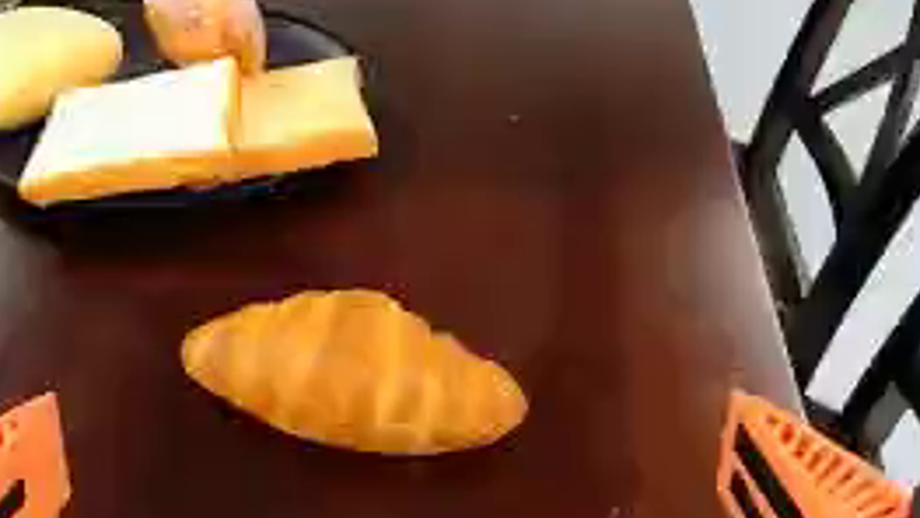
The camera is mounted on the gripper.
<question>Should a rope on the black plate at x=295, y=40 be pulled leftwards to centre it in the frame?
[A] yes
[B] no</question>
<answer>[B]</answer>
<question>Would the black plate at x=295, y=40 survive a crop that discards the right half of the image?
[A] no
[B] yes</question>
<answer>[B]</answer>
